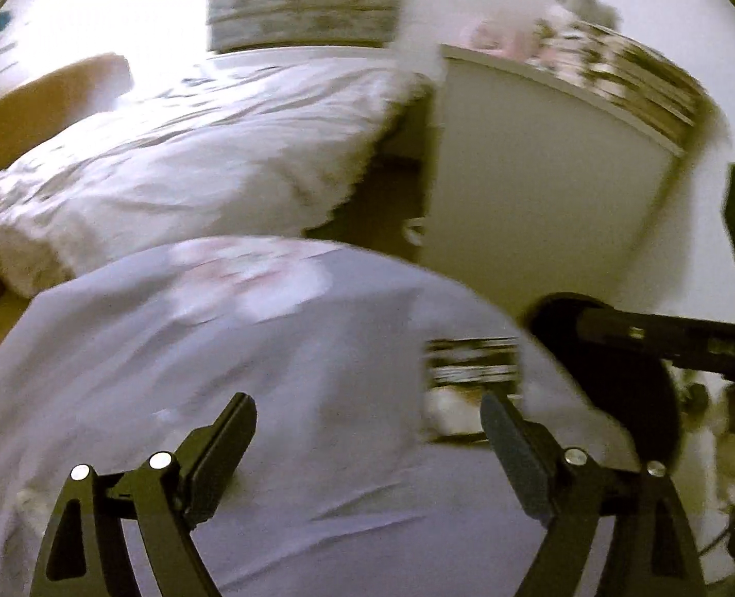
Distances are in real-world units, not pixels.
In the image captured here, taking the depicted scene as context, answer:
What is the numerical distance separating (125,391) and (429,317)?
0.215m

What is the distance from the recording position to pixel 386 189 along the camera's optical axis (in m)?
1.546

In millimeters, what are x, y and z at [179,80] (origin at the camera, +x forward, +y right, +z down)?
(1505, -1285, -1514)

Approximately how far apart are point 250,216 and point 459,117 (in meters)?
0.440

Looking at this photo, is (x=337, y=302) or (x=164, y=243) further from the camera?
(x=164, y=243)

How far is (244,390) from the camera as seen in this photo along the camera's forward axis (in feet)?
0.565

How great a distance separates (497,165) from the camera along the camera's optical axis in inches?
23.36

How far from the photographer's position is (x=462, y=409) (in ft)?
0.570

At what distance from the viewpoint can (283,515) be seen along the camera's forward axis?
12.7 centimetres

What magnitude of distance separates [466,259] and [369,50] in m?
1.378

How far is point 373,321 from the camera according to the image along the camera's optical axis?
205 millimetres

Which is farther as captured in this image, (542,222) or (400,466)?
(542,222)

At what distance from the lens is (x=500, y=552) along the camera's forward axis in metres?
0.114

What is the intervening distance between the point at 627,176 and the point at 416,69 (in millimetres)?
1330

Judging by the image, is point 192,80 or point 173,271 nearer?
point 173,271

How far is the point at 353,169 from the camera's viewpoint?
2.886 ft

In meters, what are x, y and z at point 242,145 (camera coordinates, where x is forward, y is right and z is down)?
(0.604, -0.274, -0.340)

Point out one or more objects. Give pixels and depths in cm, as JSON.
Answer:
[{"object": "pale sheet", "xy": [252, 378], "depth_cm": 17.7}, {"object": "small printed tag", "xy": [471, 360], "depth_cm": 18.8}]
